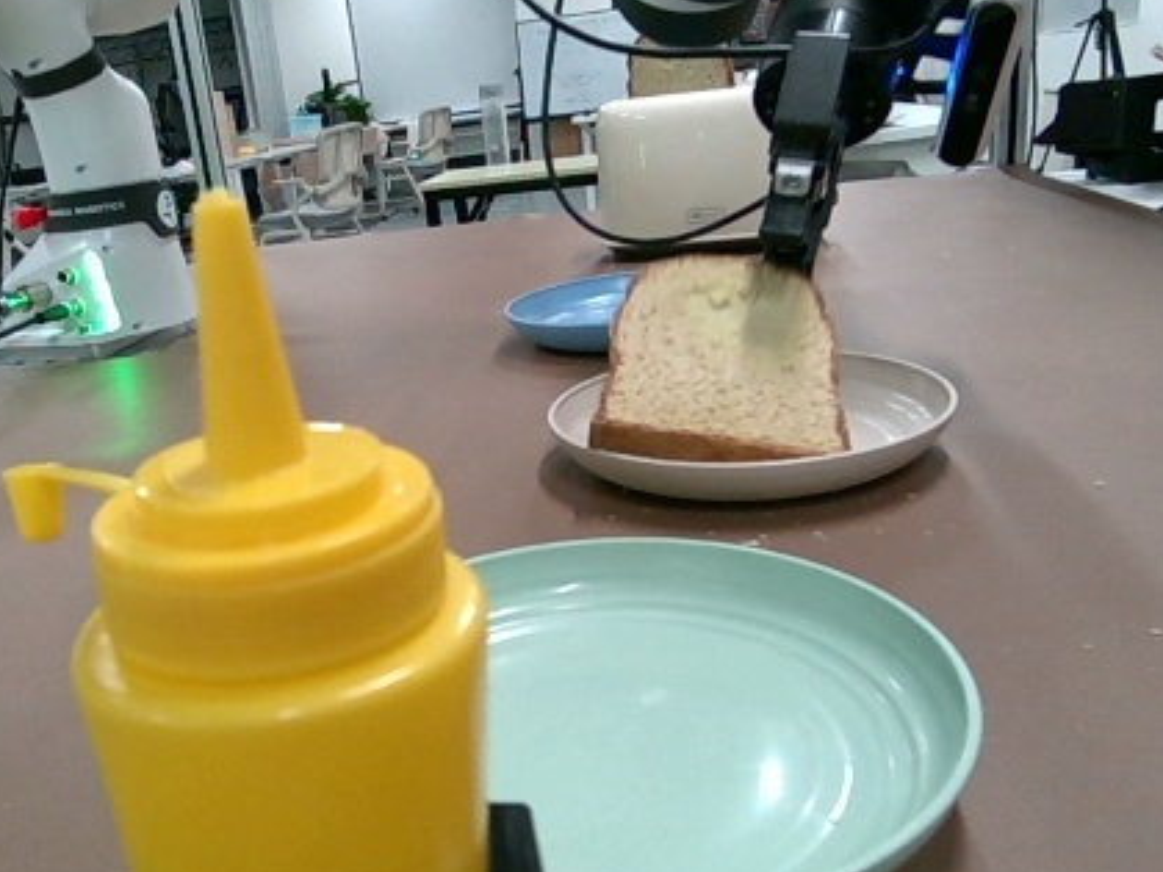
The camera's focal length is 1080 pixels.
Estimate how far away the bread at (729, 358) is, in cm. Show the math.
Real span ≈ 10.4 cm
Edges: (613, 358), (834, 358)
Apparent span = 834 - 613 = 221 px
Distance from the camera = focal length * real span / apparent span = 1080 * 10.4 / 221 = 50.8 cm
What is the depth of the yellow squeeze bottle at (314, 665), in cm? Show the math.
Real span ≈ 4.0 cm
Edges: (92, 731), (485, 615)
Apparent span = sqrt((485 - 92)^2 + (731 - 615)^2) = 410 px
Distance from the camera = focal length * real span / apparent span = 1080 * 4.0 / 410 = 10.5 cm
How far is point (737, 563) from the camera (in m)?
0.374
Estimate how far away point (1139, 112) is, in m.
1.338
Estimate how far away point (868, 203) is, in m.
1.327
